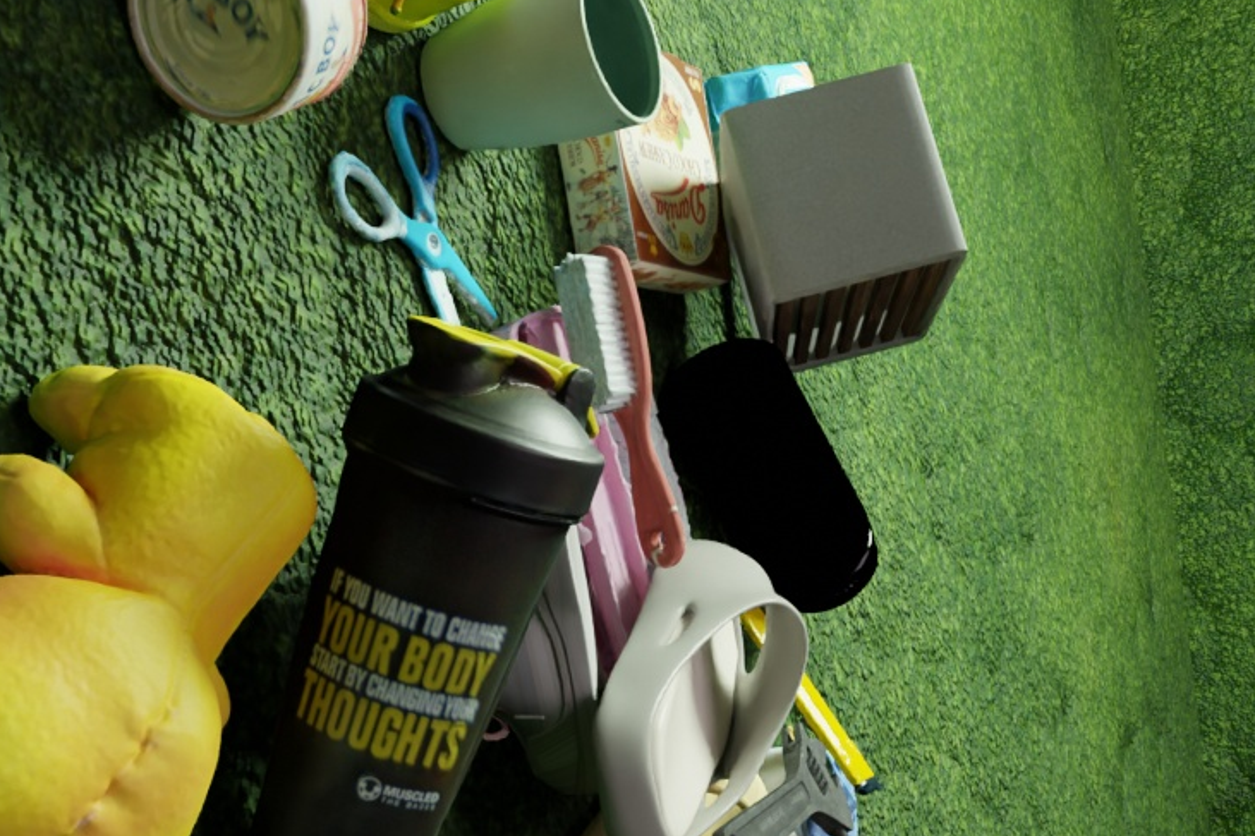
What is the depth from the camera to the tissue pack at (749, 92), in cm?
114.1
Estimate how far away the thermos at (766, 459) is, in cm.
101.5
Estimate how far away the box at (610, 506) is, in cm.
86.8
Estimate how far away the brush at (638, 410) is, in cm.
81.4
